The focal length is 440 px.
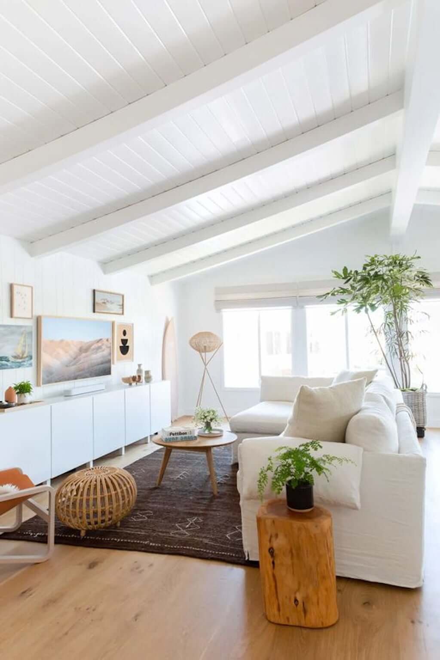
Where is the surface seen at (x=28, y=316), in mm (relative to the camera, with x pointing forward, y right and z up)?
(4047, -1754, 124)

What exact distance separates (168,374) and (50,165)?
14.5 ft

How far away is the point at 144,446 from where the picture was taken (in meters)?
5.32

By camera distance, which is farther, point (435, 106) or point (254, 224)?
point (254, 224)

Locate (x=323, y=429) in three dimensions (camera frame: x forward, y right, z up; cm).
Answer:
(243, 57, -55)

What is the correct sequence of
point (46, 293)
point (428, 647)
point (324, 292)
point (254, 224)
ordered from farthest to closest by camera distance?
point (324, 292)
point (254, 224)
point (46, 293)
point (428, 647)

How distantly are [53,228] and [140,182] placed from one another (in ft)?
3.26

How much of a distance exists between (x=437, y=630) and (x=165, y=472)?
107 inches

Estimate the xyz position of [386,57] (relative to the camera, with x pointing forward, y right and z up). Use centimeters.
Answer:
(278, 105, 171)

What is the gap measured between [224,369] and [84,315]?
2.90 meters

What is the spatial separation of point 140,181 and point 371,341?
4.24 m

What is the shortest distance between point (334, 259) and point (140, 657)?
5.71 metres

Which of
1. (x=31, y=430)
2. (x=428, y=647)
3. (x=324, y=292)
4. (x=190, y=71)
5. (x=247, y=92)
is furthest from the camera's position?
(x=324, y=292)

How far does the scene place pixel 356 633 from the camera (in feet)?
5.97

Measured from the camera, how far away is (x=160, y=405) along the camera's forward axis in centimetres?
586

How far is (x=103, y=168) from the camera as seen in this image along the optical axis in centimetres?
323

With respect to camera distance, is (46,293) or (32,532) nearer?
(32,532)

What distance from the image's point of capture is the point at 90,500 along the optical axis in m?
2.77

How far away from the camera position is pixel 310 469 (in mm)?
2088

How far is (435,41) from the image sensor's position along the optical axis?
83.8 inches

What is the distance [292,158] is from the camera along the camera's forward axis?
3.47 m

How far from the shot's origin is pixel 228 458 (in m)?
4.73
